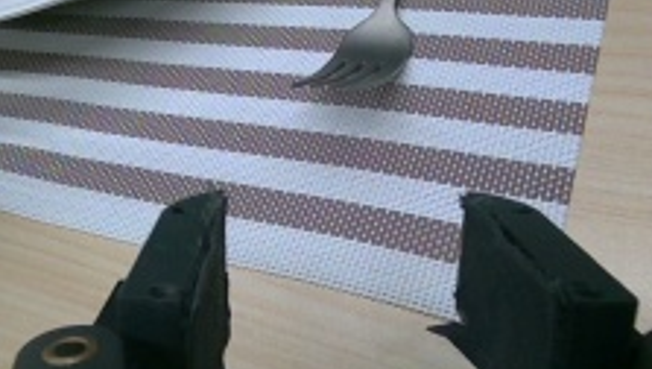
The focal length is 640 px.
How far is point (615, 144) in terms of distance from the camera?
0.171m

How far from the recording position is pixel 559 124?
177 mm

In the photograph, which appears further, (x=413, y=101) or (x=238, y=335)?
(x=413, y=101)

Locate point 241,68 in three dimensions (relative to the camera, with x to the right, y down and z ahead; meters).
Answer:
(-0.029, -0.040, 0.218)

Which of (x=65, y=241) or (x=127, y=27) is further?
(x=127, y=27)

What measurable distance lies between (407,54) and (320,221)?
6.3 cm

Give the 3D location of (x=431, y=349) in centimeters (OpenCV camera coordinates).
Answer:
(2.4, 3.8, 14.8)

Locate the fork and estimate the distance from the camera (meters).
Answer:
[381,39], 0.208 meters

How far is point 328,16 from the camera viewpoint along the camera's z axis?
224mm

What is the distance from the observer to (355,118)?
0.193 m

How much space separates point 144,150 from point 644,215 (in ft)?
0.474

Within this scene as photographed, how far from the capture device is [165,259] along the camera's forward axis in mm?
80

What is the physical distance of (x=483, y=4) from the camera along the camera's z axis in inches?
8.32

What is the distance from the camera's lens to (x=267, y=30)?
0.743ft

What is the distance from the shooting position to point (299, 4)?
23.1 centimetres

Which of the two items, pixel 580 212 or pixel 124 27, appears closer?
pixel 580 212

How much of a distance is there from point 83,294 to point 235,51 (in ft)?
0.323

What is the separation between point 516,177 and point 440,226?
24mm
